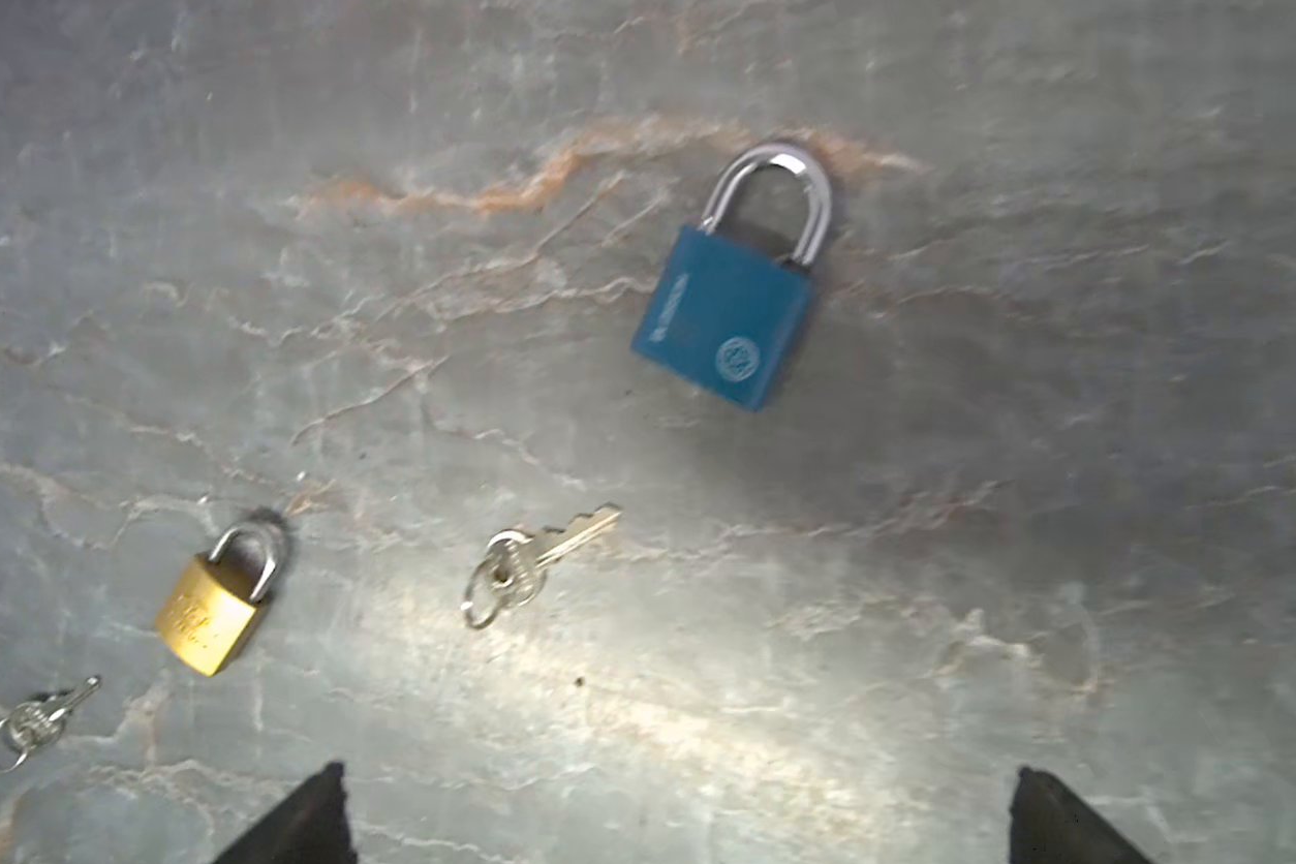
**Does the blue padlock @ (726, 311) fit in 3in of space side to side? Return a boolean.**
true

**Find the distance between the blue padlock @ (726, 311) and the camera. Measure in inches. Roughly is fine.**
7in

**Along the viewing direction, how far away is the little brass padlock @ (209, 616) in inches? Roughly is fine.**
8in

